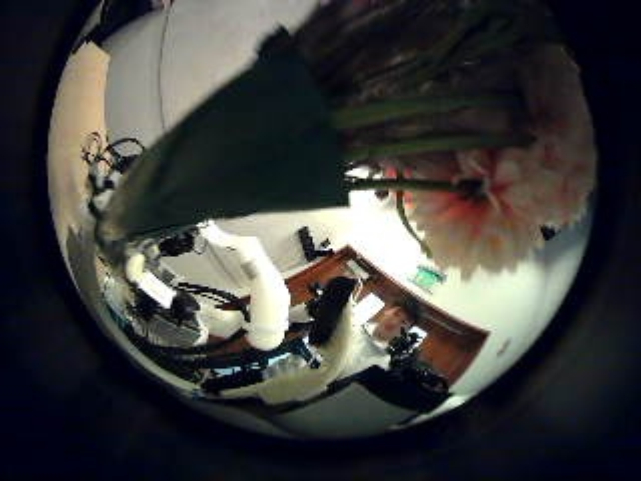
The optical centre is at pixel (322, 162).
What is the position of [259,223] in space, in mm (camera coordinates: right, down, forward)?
(-520, 500, 1140)

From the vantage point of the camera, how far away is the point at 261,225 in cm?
115.3

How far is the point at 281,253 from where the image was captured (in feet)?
4.29

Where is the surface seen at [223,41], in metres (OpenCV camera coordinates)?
(-0.688, -0.843, 0.734)

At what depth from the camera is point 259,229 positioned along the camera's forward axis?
45.15 inches

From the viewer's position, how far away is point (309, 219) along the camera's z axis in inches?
55.38

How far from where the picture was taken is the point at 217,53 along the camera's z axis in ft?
2.42

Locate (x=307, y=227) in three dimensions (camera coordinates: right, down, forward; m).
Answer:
(-0.144, 0.615, 1.368)

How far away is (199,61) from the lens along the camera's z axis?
0.69 meters

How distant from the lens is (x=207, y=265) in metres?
0.91

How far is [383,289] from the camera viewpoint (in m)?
1.07

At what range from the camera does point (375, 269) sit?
1199 mm
